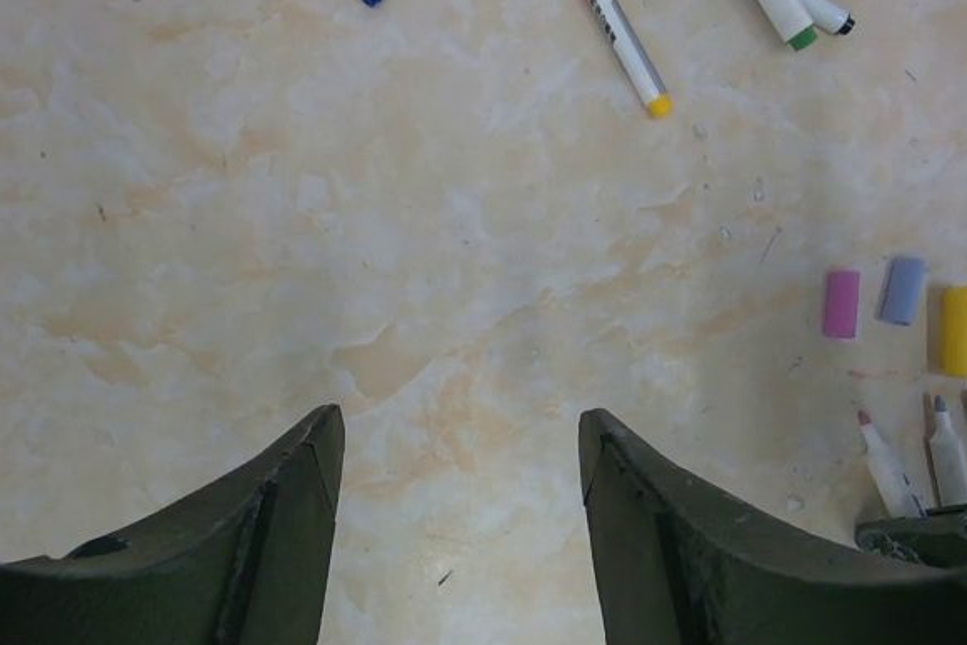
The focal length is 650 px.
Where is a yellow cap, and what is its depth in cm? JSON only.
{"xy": [954, 317], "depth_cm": 29.3}
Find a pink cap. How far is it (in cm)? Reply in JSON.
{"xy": [842, 282], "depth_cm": 29.3}
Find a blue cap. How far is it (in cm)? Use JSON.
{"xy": [906, 282], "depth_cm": 29.3}
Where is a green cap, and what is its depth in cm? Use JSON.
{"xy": [806, 37], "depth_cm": 27.7}
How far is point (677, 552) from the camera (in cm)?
8.1
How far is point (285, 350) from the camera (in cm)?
28.3
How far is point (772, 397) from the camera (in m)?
0.298
